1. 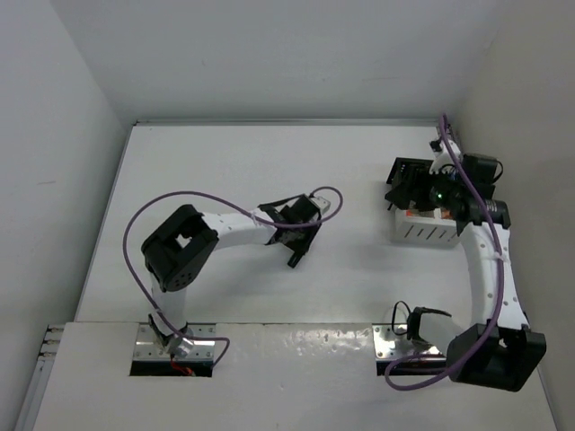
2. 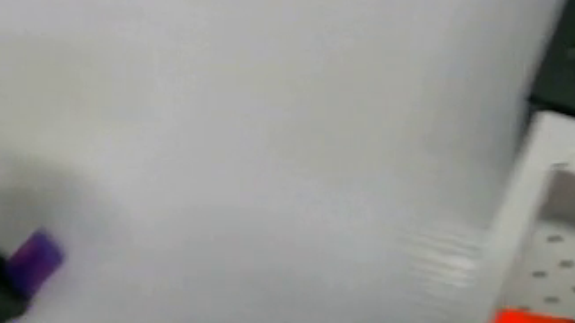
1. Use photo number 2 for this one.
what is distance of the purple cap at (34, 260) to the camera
41.6 centimetres
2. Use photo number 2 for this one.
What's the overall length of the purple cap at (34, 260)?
3.7 centimetres
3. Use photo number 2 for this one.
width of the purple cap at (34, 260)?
2.5 centimetres
